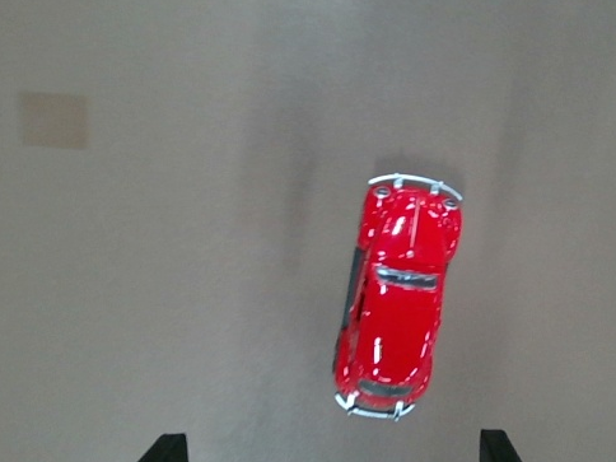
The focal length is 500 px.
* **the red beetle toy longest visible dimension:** 11.7 cm
